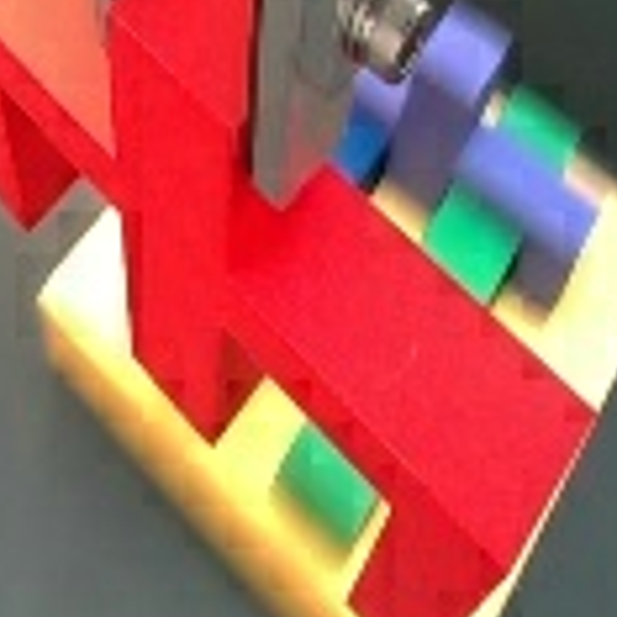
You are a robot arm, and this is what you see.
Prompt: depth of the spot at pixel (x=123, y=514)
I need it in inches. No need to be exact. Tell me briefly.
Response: The camera is separated from the spot at pixel (x=123, y=514) by 16 in.

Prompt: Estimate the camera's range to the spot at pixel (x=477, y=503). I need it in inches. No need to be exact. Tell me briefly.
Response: The range from the camera to the spot at pixel (x=477, y=503) is 6 in.

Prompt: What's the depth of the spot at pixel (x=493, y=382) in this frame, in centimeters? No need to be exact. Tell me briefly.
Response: In this image, the depth of the spot at pixel (x=493, y=382) is roughly 16 cm.

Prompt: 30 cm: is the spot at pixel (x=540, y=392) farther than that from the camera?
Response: no

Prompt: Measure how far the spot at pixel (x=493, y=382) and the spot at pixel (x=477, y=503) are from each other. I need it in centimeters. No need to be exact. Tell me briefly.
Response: Going straight from the spot at pixel (x=493, y=382) to the spot at pixel (x=477, y=503) covers 2 cm.

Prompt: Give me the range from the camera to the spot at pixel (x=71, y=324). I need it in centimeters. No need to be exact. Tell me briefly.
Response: Looking through the camera, the spot at pixel (x=71, y=324) is about 39 cm away.

